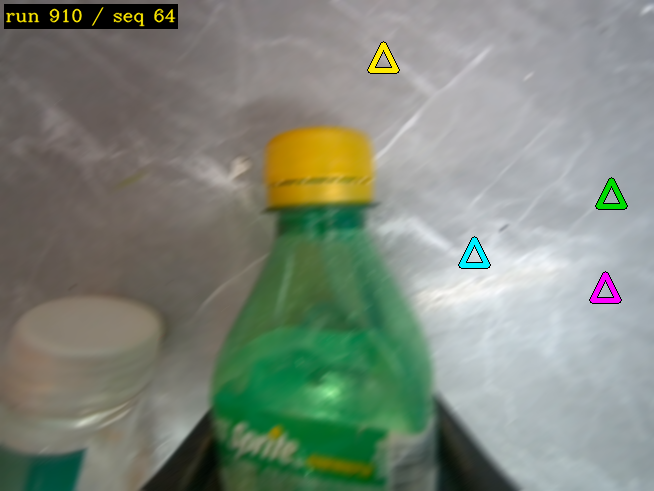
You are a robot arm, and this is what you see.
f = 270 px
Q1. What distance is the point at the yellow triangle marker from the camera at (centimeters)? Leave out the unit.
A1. 8.9

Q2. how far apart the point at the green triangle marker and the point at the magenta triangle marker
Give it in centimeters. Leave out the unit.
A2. 3.2

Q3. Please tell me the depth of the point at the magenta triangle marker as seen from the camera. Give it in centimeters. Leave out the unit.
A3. 9.9

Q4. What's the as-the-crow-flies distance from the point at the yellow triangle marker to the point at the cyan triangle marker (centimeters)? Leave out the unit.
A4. 7.1

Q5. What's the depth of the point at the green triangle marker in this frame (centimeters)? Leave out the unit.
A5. 9.2

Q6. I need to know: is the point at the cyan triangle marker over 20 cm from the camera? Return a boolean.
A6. False

